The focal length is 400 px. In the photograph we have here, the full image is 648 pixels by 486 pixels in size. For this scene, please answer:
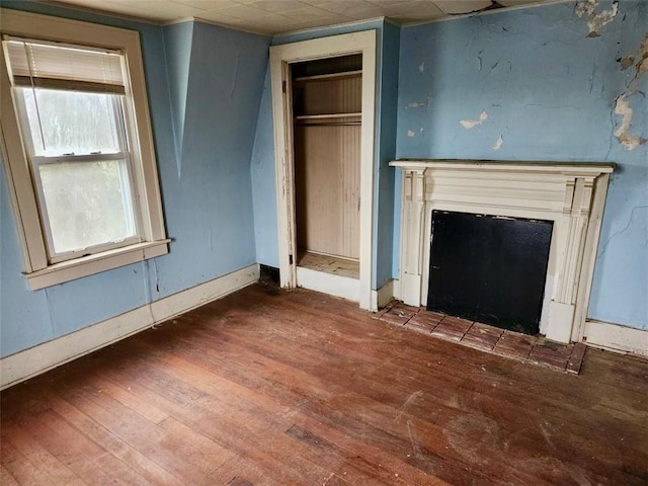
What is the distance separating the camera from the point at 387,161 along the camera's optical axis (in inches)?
134

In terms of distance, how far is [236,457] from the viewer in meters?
2.04

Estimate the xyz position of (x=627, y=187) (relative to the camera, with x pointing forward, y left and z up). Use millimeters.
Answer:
(2670, -2001, 364)

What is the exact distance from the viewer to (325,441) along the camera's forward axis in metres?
2.13

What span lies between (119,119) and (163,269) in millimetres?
1228

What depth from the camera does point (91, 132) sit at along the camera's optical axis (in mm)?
2832

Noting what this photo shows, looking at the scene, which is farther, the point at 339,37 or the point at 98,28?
the point at 339,37

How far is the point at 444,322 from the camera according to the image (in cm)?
336

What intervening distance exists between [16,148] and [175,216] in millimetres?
1228

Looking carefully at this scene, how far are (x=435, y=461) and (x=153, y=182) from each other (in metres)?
2.75

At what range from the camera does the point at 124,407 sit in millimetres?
2422

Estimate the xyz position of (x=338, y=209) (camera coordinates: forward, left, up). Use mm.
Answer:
(4367, -158, 366)

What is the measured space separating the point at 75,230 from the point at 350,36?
249 centimetres

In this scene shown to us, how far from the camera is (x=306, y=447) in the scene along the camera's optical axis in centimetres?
210

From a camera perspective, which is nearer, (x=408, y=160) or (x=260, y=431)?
(x=260, y=431)

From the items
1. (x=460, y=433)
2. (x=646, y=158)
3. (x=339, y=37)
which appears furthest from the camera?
(x=339, y=37)

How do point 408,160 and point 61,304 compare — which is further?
point 408,160

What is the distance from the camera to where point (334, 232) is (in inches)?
176

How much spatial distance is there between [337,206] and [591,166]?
2.35 meters

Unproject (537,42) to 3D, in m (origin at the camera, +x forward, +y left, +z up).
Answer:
(2.76, -1.45, 1.37)

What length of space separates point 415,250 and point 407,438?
1758 mm

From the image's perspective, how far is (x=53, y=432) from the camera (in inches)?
87.7

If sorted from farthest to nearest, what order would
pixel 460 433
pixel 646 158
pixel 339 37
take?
pixel 339 37
pixel 646 158
pixel 460 433
